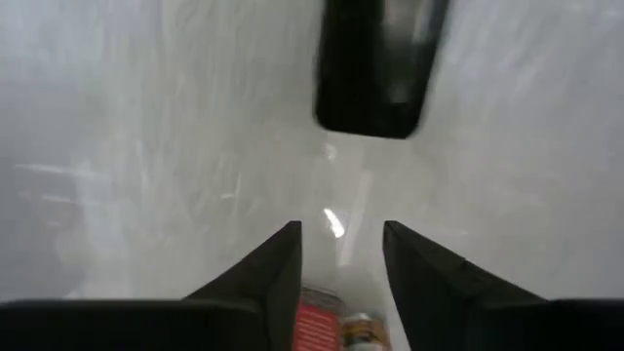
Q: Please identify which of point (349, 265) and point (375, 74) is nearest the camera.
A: point (375, 74)
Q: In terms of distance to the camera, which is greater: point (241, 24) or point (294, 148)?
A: point (294, 148)
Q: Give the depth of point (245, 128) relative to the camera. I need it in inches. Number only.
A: 6.5
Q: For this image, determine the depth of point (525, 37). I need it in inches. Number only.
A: 5.7
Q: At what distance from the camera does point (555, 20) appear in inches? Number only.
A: 5.6
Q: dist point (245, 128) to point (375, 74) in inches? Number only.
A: 2.8
